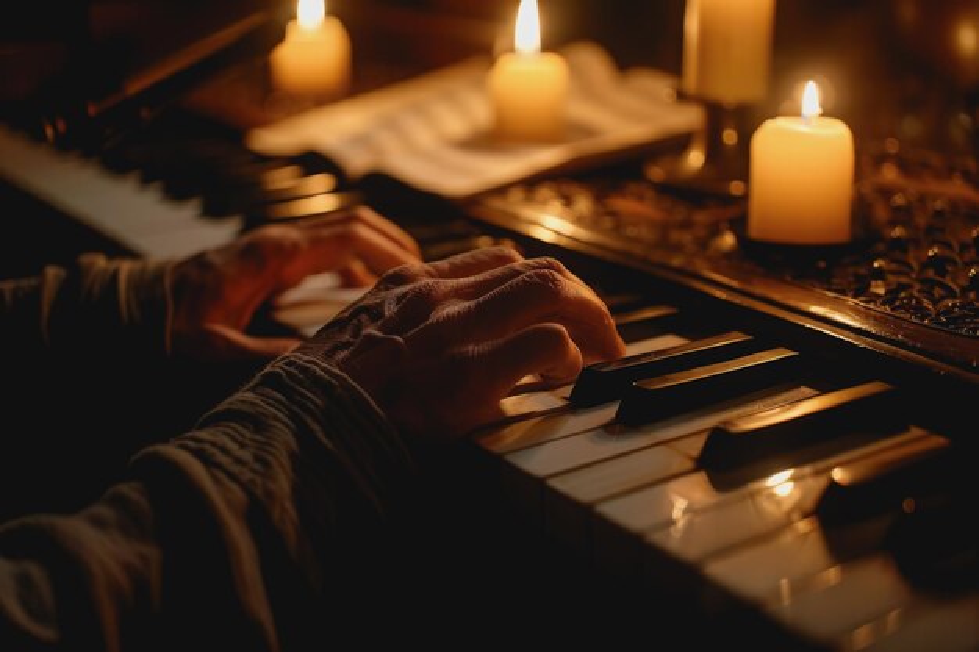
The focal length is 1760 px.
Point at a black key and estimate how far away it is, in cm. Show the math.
Position in the image: (803, 426)
Opposite edges: (701, 452), (896, 401)
Apparent size = √((896 - 701)² + (452 - 401)²) = 202 px
Physical size ≈ 7.7 cm
Distance = focal length × physical size / apparent size = 1760 × 7.7 / 202 = 67.1 cm
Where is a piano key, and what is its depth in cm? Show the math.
Position in the image: (709, 496)
Opposite edges: (602, 515), (921, 433)
Apparent size = √((921 - 602)² + (515 - 433)²) = 329 px
Physical size ≈ 12.0 cm
Distance = focal length × physical size / apparent size = 1760 × 12.0 / 329 = 64.2 cm
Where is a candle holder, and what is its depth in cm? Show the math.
Position in the image: (710, 155)
Opposite edges: (667, 188), (753, 113)
Apparent size = √((753 - 667)² + (188 - 113)²) = 114 px
Physical size ≈ 6.6 cm
Distance = focal length × physical size / apparent size = 1760 × 6.6 / 114 = 101.9 cm
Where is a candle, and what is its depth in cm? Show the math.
Position in the image: (801, 179)
Opposite edges: (793, 243), (812, 82)
Apparent size = √((812 - 793)² + (243 - 82)²) = 162 px
Physical size ≈ 7.7 cm
Distance = focal length × physical size / apparent size = 1760 × 7.7 / 162 = 83.7 cm
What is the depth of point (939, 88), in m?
1.043
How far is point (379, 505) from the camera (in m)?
0.687
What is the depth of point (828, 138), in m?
0.822
